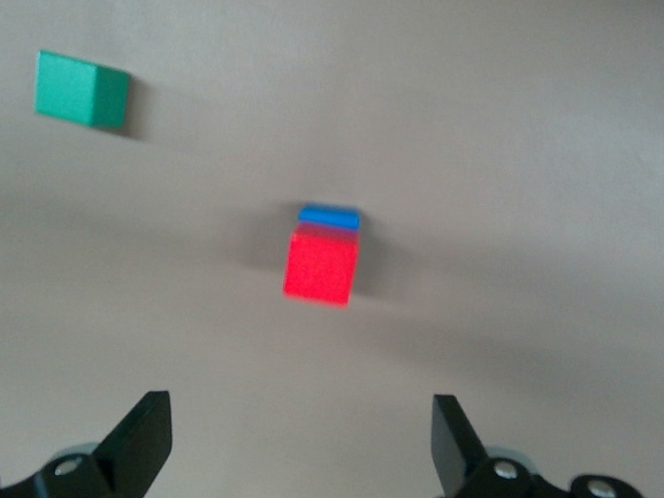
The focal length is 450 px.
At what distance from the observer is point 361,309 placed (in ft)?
1.42

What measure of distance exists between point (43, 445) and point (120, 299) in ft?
0.68

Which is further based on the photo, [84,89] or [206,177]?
[206,177]

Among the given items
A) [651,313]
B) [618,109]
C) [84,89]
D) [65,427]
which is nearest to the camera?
[84,89]

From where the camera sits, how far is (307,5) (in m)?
0.37

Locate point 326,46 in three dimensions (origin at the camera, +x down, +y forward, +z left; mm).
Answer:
(-172, 374, 5)

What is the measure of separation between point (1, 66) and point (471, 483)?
0.49 meters

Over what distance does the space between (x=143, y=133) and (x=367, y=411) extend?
1.136ft

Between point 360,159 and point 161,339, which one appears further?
point 161,339

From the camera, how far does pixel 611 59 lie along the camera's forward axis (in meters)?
0.36

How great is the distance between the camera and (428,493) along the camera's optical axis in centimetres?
48.0

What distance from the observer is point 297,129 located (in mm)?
392

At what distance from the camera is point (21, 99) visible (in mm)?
401

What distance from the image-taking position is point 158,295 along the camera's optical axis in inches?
17.35

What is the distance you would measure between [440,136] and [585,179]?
135mm

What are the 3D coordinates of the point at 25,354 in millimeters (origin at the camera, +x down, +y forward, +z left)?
(111, 467, 322)

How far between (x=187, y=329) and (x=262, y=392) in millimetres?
101

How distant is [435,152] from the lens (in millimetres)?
390

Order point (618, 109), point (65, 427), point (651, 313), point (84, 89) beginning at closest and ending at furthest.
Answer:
1. point (84, 89)
2. point (618, 109)
3. point (651, 313)
4. point (65, 427)

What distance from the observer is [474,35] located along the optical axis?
0.36m

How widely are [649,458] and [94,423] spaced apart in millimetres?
584

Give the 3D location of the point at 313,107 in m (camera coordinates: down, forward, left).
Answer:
(-0.124, 0.387, 0.016)

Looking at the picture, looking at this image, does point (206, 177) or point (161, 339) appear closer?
point (206, 177)
